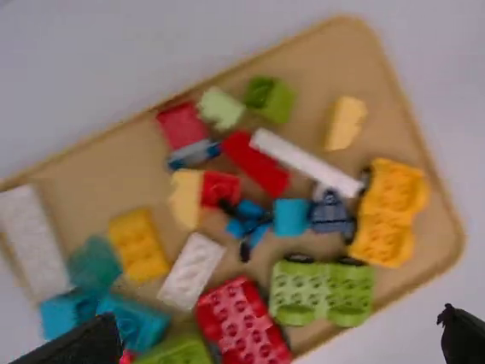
left or right to line up w/ the yellow brick located at 137,246?
[A] right
[B] left
-> B
Find the distance between the yellow brick located at 137,246 and the camera.
[A] 29.0 cm
[B] 45.9 cm
[C] 11.5 cm
[D] 18.3 cm
-> A
